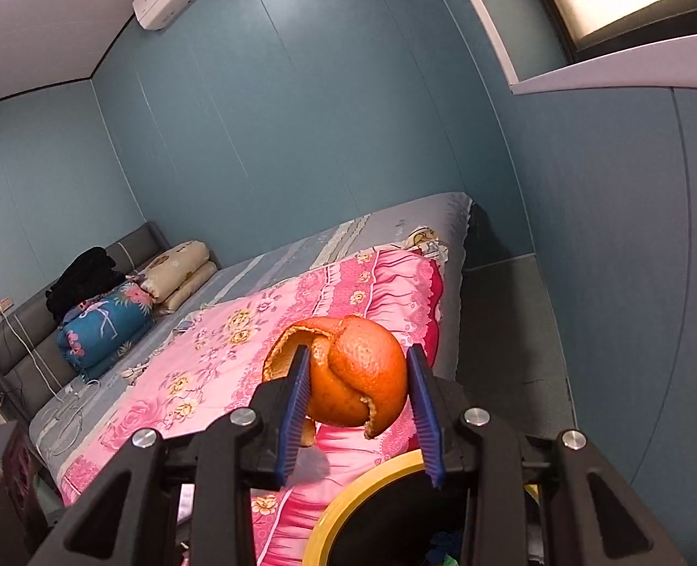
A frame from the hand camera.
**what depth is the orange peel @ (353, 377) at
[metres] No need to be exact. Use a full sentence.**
The camera's distance to the orange peel @ (353, 377) comes out to 0.1 m.

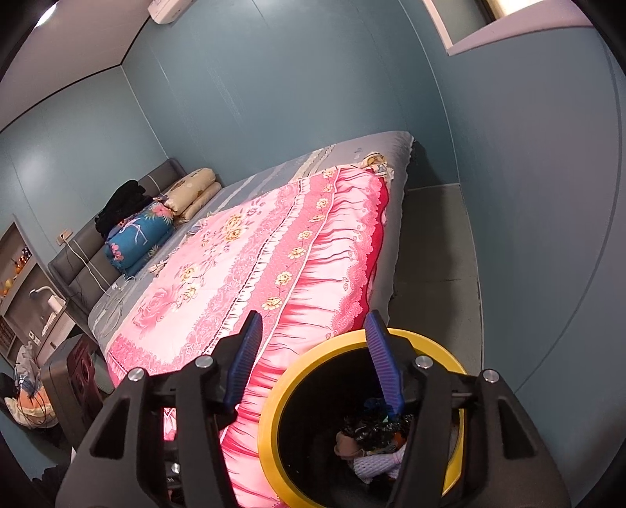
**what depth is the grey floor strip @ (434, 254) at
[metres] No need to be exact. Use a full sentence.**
The camera's distance to the grey floor strip @ (434, 254) comes out to 1.1 m.

